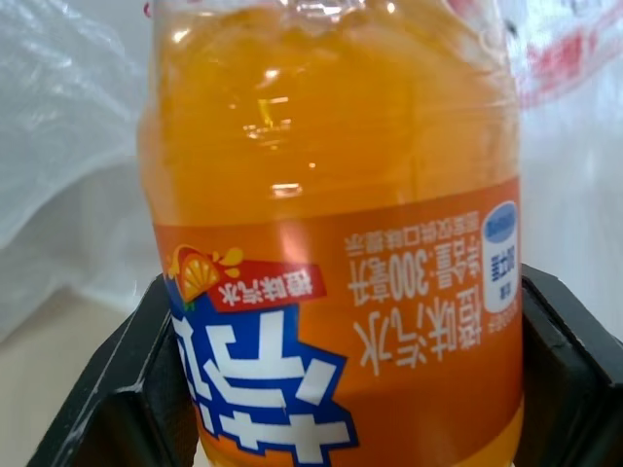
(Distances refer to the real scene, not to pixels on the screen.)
Straight-line distance, pixel (x=140, y=376) to pixel (x=552, y=423): 7 centimeters.
Pixel (x=140, y=376) sits 6 centimeters from the camera.
A straight line from pixel (x=156, y=336) to pixel (x=138, y=381) would be 1 centimeter long.
